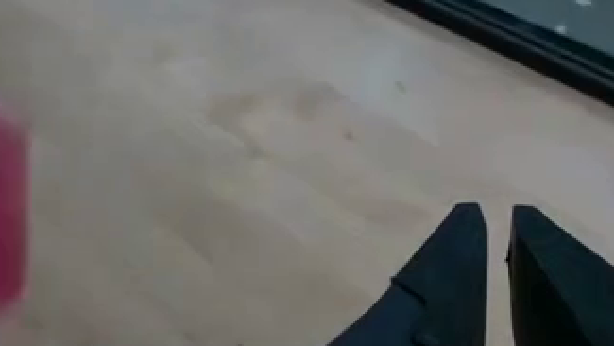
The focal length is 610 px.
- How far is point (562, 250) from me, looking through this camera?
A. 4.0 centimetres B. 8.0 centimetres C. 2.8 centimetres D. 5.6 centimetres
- B.
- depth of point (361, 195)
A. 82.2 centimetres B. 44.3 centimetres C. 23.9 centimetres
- B.
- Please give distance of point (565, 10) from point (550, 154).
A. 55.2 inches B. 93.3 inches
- A.
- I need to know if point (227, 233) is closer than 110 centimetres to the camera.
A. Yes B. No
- A.
